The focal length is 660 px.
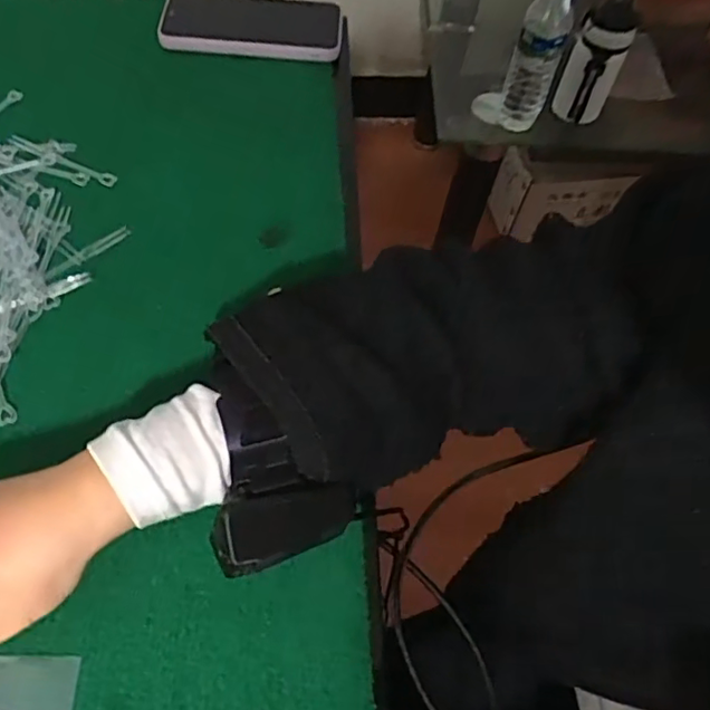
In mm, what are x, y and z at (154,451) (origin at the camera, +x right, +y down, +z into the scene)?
(-93, 45, 298)

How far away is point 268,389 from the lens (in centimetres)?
31.8

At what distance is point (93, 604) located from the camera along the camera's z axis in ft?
1.058

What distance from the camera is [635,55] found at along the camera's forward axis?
987mm

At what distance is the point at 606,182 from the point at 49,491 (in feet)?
4.210

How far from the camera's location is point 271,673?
31.6cm

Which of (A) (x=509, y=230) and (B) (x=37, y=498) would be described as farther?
(A) (x=509, y=230)

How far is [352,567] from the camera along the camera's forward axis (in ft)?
1.138

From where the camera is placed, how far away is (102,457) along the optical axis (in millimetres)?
296

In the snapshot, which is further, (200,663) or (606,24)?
(606,24)

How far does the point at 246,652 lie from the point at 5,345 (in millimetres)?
233

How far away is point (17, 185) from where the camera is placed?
0.468 metres

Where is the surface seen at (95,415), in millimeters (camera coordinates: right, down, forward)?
(-156, 37, 385)

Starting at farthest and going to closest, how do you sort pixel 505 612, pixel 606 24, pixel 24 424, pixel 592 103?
pixel 592 103 > pixel 606 24 > pixel 505 612 > pixel 24 424

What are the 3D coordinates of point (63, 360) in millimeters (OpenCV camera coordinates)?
(-181, 3, 397)

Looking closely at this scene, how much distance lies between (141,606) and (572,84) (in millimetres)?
936

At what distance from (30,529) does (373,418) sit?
0.164m

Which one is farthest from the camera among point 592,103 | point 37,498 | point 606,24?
point 592,103

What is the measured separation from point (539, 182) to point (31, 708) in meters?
1.237

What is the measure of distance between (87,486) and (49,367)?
0.138 metres

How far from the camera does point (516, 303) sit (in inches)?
13.98

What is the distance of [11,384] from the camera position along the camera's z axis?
0.382 m
